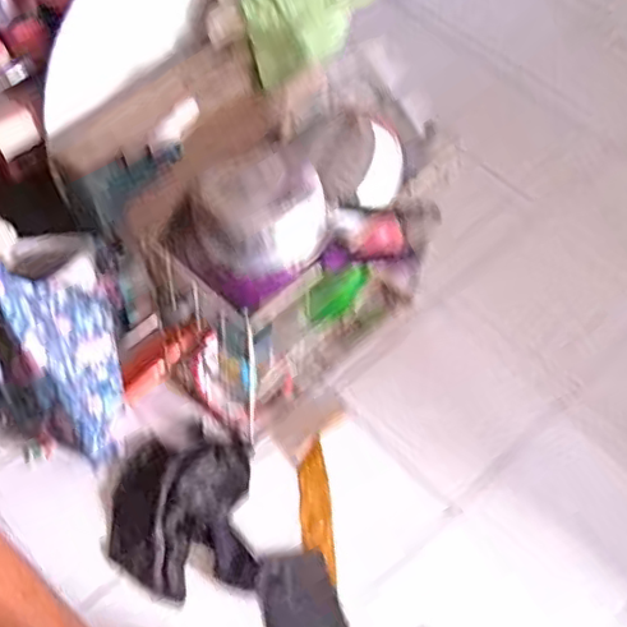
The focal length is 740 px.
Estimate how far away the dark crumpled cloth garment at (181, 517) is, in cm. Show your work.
Edges: (185, 430), (185, 600)
Real size ≈ 29.3 cm
Size in the image = 600 - 430 = 170 px
Depth = focal length · real size / size in the image = 740 · 29.3 / 170 = 127.5 cm
